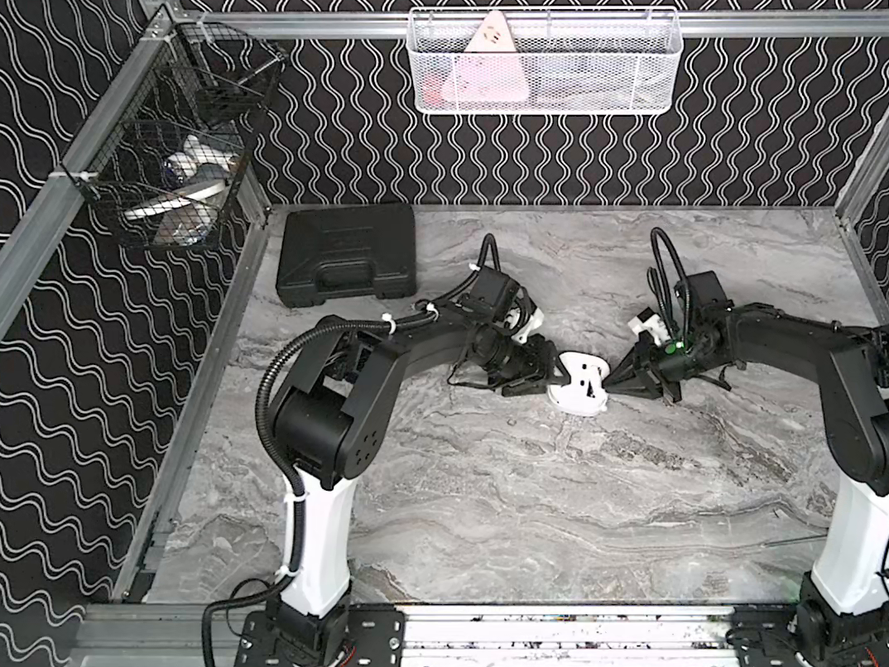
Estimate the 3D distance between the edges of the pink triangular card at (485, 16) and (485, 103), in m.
0.122
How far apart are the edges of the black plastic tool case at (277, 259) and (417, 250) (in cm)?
24.1
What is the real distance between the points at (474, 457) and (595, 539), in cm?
20.5
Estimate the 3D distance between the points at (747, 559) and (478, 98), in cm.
74.3
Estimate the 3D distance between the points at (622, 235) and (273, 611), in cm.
83.0
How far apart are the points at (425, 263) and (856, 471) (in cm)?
79.8
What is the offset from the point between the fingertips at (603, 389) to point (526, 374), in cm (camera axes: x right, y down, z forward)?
-11.6, -3.3, -6.5
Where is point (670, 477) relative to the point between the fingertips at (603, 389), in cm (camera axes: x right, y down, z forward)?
9.3, 12.0, -4.0
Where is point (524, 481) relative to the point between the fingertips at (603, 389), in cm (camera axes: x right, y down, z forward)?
-11.9, 12.5, -4.2
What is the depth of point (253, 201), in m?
1.230
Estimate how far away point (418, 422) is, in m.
0.950
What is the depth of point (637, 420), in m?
0.952
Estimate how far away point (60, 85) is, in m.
0.737
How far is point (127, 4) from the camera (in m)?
0.873
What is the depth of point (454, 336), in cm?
70.8
